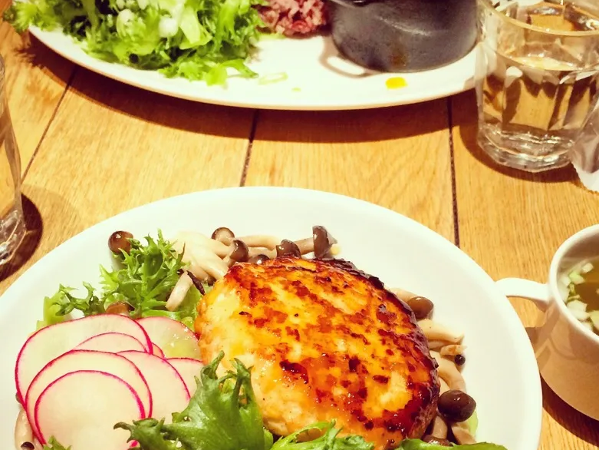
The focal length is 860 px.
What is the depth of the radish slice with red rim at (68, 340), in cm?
37.7
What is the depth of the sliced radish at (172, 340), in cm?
39.7
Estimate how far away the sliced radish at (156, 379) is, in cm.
36.6
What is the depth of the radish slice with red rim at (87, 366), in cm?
36.3
